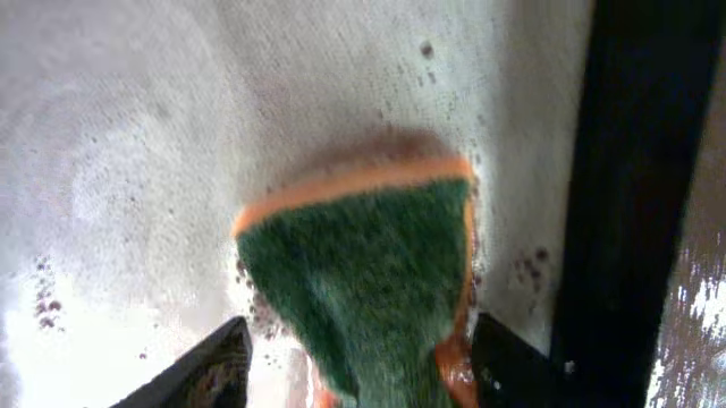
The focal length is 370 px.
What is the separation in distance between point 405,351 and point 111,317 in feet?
0.270

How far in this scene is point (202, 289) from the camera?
99mm

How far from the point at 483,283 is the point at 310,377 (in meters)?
0.054

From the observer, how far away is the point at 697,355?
0.101m

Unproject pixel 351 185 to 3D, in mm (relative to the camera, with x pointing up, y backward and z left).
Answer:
(5, -85, 3)

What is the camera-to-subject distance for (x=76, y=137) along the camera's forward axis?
9.4 cm

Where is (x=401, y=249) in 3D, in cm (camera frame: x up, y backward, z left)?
(-1.0, -8.4, -0.8)

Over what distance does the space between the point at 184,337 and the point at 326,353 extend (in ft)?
0.139

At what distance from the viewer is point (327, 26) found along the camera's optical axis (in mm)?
85

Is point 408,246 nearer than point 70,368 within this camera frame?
Yes

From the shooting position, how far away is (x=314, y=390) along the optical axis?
4.03 inches

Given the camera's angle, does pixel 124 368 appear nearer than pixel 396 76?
No

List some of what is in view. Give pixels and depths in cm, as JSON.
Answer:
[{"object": "green sponge", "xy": [357, 272], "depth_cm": 8.4}, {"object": "sudsy tray", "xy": [135, 135], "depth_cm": 9.3}]

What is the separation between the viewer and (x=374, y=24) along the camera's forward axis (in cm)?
8.4

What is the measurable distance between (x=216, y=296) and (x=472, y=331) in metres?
0.069

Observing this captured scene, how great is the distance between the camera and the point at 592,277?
9.1cm

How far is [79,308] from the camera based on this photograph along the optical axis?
0.337 ft
